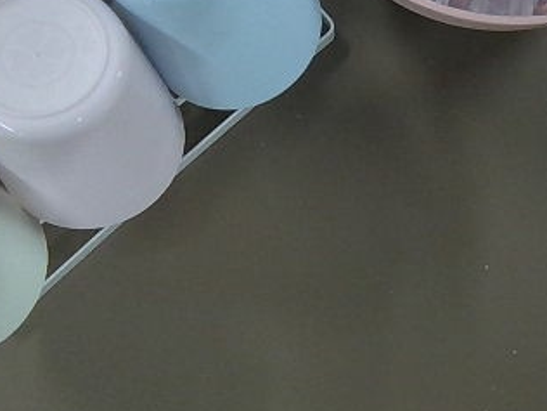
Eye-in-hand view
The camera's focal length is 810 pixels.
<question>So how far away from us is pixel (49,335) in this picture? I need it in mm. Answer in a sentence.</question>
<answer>It's roughly 422 mm from the lens.</answer>
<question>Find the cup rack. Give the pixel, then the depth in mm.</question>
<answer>(212,137), 416 mm</answer>
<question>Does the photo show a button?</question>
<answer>nope</answer>
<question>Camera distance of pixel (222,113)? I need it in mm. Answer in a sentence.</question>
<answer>It's roughly 418 mm from the lens.</answer>
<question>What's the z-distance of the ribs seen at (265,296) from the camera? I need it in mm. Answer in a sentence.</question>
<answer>No ribs in view, so I can't say.</answer>
